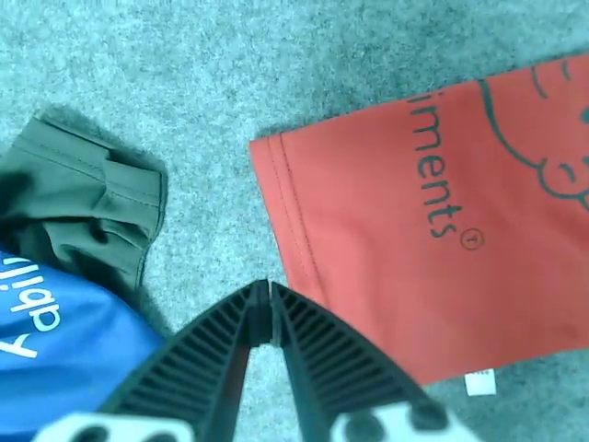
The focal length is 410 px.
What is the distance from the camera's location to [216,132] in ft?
0.701

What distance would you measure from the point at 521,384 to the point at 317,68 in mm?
205

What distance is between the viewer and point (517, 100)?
201 mm

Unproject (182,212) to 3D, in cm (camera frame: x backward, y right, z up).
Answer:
(-22.2, -5.9, 0.5)

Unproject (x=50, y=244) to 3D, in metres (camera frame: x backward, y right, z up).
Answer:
(-0.208, -0.121, -0.011)

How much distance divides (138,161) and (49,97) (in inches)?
2.20

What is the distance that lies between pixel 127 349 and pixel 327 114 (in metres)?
0.159

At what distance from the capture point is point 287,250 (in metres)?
0.221

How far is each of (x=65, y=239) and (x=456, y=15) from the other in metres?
0.218

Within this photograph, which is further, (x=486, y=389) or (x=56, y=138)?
(x=486, y=389)

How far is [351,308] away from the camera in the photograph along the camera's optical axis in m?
0.226

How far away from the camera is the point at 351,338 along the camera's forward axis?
10.0 cm

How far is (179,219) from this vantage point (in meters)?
0.222

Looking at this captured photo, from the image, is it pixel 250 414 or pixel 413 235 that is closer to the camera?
pixel 413 235

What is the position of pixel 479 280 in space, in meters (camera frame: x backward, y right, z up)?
(-0.223, 0.100, -0.031)

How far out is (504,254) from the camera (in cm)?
21.9

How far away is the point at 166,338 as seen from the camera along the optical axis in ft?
0.778

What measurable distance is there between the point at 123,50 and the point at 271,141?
86mm

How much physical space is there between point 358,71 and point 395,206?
70 millimetres

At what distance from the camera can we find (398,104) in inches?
8.02
